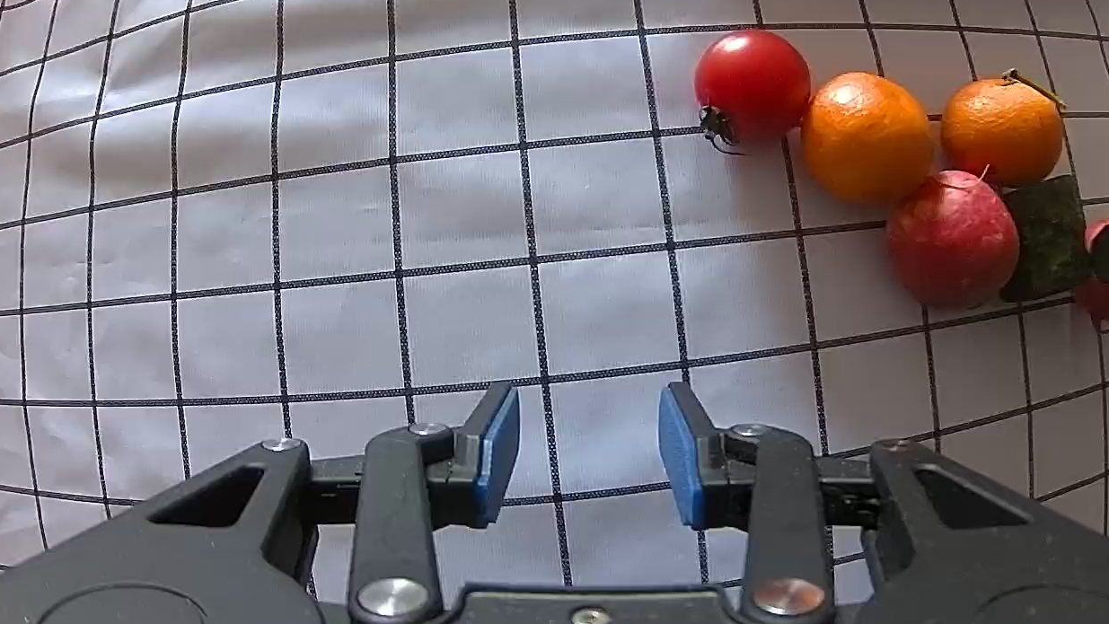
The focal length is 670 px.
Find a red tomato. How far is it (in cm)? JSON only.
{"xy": [754, 81], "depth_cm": 18.3}
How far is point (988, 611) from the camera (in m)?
0.052
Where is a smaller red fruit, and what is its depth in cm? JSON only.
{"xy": [954, 243], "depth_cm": 17.1}
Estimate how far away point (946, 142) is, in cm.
19.4
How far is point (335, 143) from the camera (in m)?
0.203
